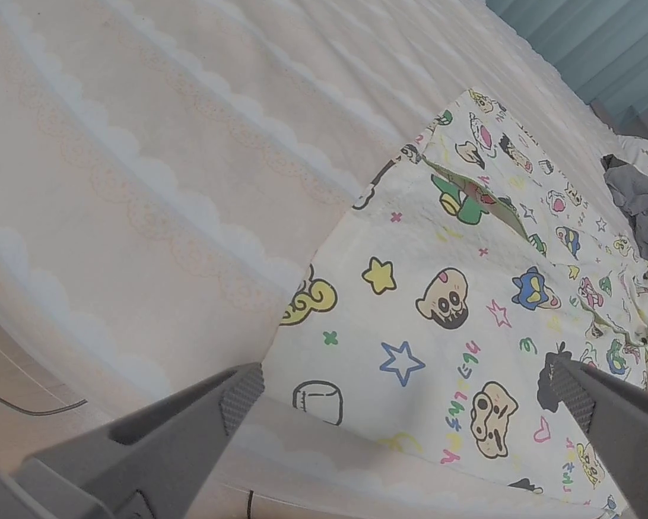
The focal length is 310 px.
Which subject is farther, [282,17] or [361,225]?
[282,17]

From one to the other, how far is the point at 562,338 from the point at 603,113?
1.73 meters

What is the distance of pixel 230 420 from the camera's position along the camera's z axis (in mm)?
93

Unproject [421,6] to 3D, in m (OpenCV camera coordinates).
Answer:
(0.155, -0.466, 0.431)

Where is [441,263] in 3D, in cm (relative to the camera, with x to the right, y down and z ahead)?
(7.7, 0.4, 19.4)

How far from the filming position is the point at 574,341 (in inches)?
8.75

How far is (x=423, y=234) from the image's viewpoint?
18.7 centimetres

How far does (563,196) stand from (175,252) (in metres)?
0.44

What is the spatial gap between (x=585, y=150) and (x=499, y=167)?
0.49 meters

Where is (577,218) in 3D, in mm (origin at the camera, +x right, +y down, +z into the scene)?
(358, -49, 339)

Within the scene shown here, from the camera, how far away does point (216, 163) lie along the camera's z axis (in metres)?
0.17

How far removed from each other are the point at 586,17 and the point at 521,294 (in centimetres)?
162.0

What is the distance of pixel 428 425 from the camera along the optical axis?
0.15 metres

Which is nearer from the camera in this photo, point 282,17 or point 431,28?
point 282,17

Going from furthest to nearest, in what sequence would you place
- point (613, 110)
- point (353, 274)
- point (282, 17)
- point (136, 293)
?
point (613, 110), point (282, 17), point (353, 274), point (136, 293)

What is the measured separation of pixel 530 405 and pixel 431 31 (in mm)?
526

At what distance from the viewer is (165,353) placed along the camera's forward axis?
0.430 ft

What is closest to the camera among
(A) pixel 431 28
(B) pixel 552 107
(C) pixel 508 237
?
(C) pixel 508 237

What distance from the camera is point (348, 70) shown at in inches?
9.96

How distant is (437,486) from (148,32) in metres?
0.35

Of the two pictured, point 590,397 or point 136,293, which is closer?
point 590,397

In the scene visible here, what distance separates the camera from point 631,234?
18.48 inches

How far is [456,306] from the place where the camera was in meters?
0.19
